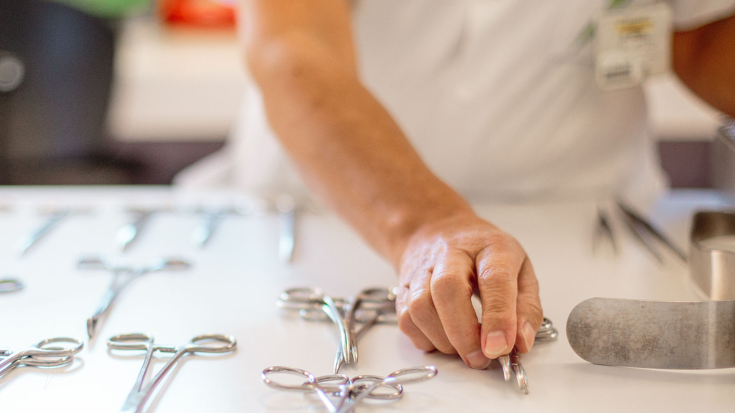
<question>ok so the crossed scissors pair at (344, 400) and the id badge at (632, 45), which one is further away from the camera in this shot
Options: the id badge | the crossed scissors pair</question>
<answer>the id badge</answer>
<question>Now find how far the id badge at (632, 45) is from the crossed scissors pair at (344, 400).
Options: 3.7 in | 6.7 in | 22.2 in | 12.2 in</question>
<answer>22.2 in</answer>
